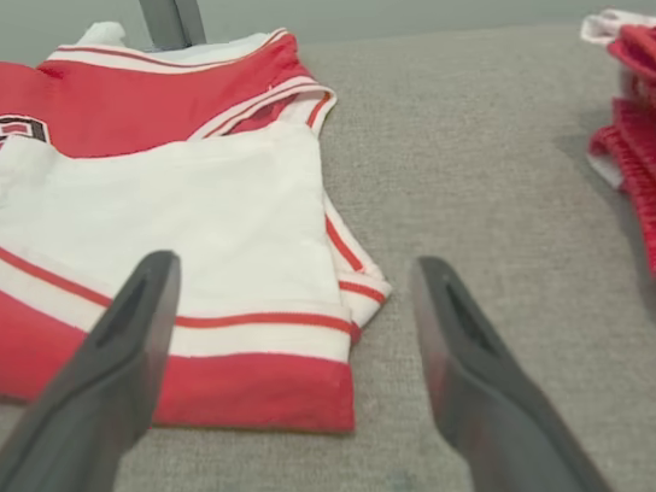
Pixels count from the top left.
Question: Straight-line distance, the point at x=596, y=64 to the point at x=551, y=45, in m?
Answer: ~0.037 metres.

Question: Is the point at x=52, y=417 nearer the camera than the point at x=259, y=3, or is it the reverse?
Answer: The point at x=52, y=417.

Question: the point at x=551, y=45 further than 0.5 metres from cam
Write 1 for yes and 0 for no.
Answer: 0

